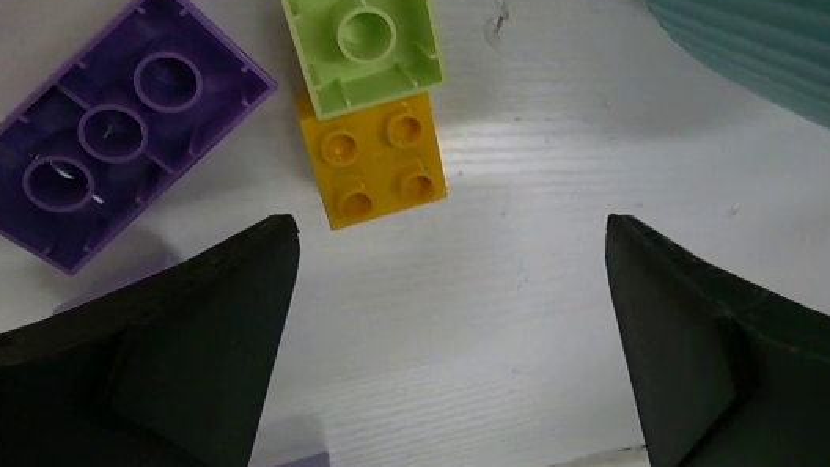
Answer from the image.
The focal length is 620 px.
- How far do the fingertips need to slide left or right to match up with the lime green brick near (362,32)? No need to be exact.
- Left 0.02 m
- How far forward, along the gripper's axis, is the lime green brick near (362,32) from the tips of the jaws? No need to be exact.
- 0.03 m
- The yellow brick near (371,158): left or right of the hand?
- Left
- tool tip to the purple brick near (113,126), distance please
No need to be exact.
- 0.08 m
